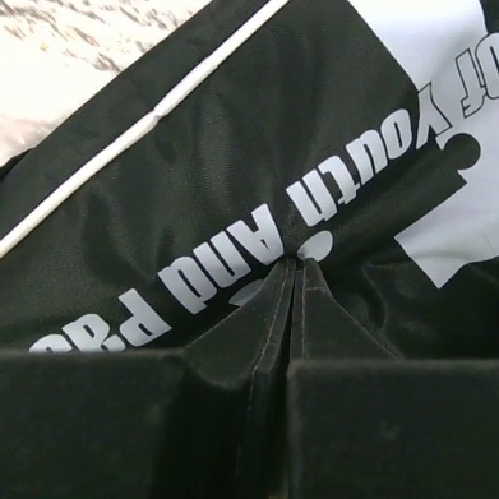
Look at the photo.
Question: Please report the distance between the lens and the fabric seen at (433, 130).
a) 7.7 cm b) 15.0 cm
Answer: b

Question: What lateral offset do the fingertips have to make up to be aligned with the fabric seen at (433, 130)?
a) 4.1 cm left b) 4.1 cm right
Answer: b

